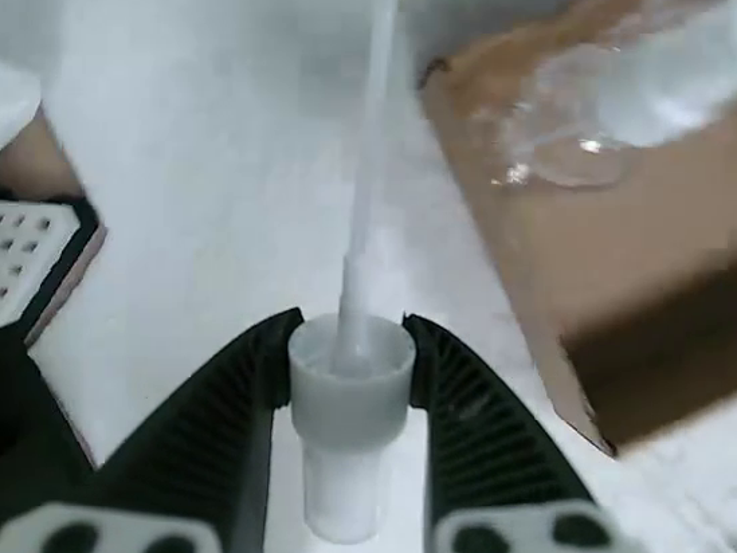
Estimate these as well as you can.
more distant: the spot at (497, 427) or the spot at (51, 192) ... spot at (51, 192)
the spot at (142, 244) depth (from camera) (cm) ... 27
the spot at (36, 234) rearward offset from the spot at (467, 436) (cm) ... 17
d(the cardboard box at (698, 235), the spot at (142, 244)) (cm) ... 25
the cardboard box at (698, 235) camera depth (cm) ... 28
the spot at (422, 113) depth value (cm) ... 27
